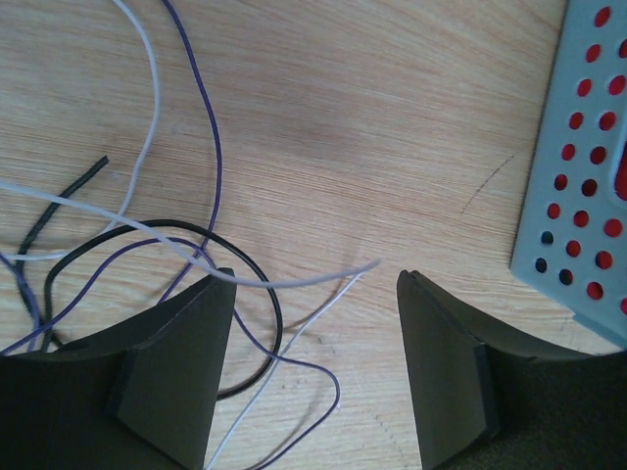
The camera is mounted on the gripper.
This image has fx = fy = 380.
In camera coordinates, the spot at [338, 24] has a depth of 0.155 m.
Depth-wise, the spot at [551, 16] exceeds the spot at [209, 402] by 0.070 m.
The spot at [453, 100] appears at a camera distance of 0.182 m.
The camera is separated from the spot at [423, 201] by 0.193 m.
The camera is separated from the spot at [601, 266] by 0.169 m.
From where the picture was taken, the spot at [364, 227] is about 0.186 m away.
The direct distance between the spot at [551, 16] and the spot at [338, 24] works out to 0.111 m.
